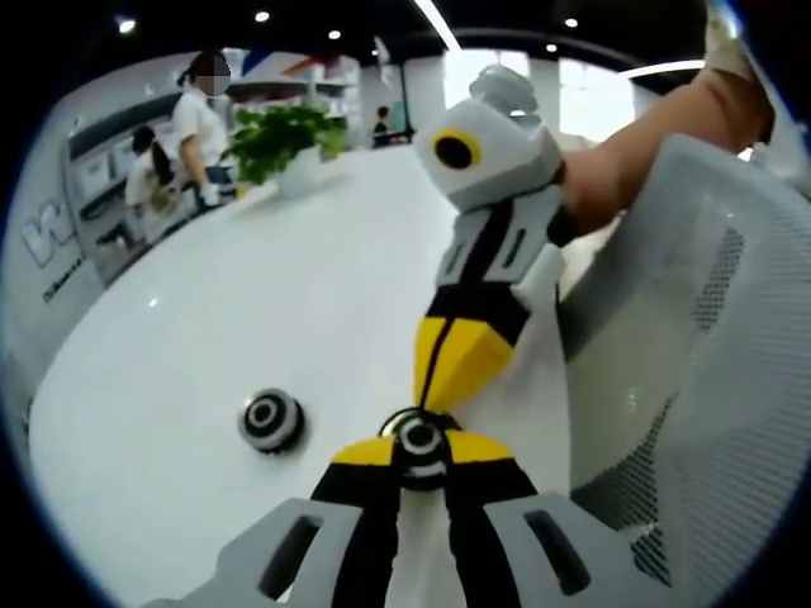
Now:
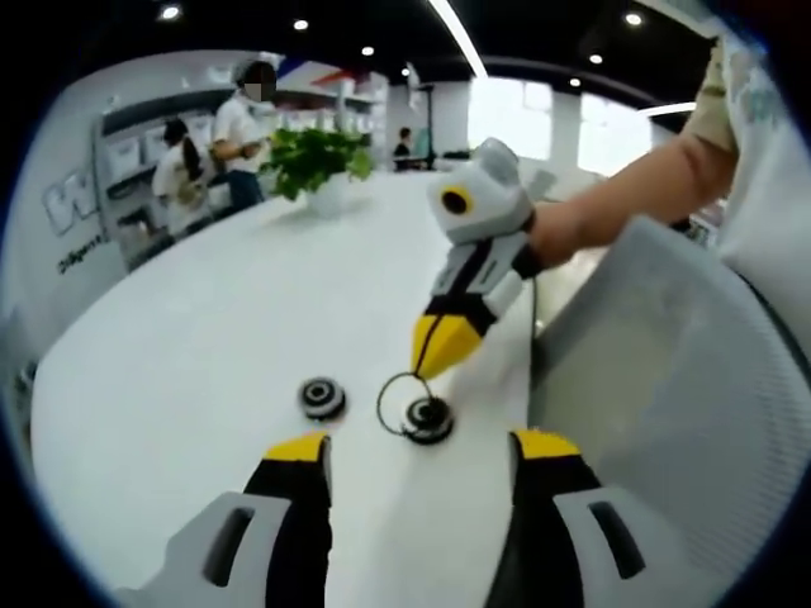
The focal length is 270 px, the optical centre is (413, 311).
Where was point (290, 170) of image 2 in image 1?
[254, 153]
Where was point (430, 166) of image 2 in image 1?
[409, 140]
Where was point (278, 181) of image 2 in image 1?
[242, 168]
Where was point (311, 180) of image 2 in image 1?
[277, 160]
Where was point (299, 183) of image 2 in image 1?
[265, 165]
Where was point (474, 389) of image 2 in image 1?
[490, 387]
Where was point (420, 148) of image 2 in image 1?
[397, 123]
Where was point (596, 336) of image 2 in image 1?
[644, 297]
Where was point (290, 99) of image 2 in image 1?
[260, 91]
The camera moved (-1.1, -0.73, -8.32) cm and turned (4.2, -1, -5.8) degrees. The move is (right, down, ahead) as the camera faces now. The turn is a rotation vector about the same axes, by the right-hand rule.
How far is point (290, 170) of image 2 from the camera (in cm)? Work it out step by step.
Match in image 1: (254, 153)
Lens distortion: too large to triangulate
Depth ≈ 65.1 cm
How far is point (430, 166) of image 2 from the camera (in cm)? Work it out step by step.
Match in image 1: (409, 140)
Lens distortion: too large to triangulate
Depth ≈ 189.9 cm
